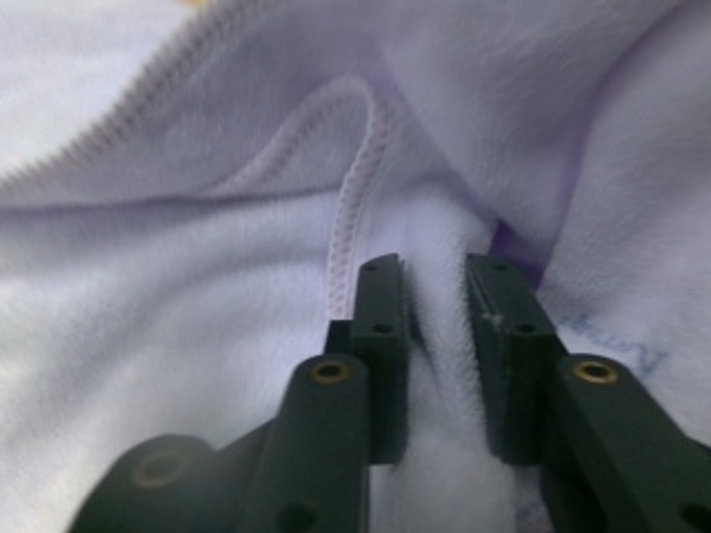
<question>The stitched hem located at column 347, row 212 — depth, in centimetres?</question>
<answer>about 14.2 cm</answer>
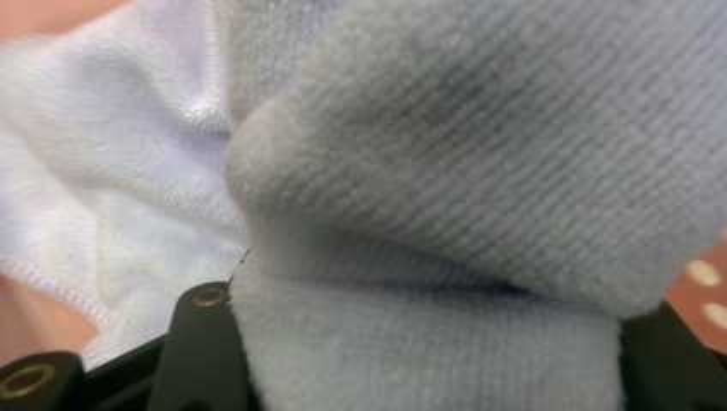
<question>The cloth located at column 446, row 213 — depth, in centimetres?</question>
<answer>about 5.2 cm</answer>
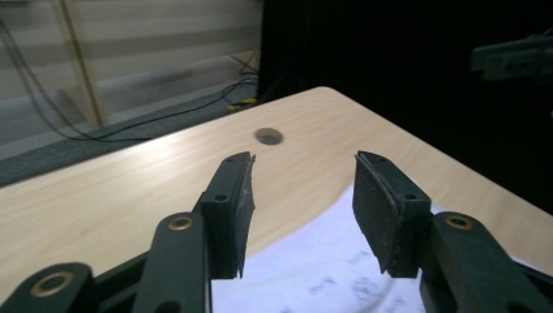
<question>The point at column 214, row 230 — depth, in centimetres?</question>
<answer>about 7.2 cm</answer>
